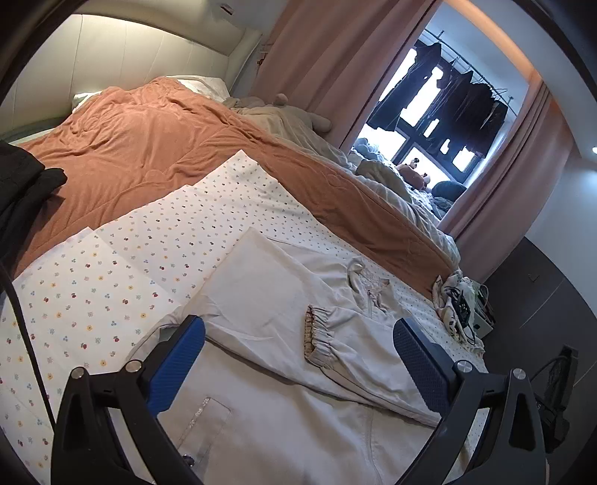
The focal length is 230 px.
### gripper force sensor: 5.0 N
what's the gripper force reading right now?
the gripper force reads 5.0 N.

### Tell me how far into the scene the rust-orange blanket at (149, 149) sits, measured from the camera.
44.4 cm

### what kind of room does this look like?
it looks like a bedroom.

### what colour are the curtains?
the curtains are a dusty pink.

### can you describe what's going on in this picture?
a two-fingered gripper is held over a bed with a pale beige garment laid out on it. behind the garment there's a patterned sheet and a rumpled orange-brown blanket. in the background, pink curtains frame a window area where dark clothes are hanging.

### What is the depth value of the point at (205, 422)?
16.8 cm

### Judge whether the white spotted sheet at (112, 284) lies more than 50 cm away from the camera. (Y/N)
N

### Need the farther of the spot at pixel (263, 55) and the spot at pixel (333, 434) from the camera.
the spot at pixel (263, 55)

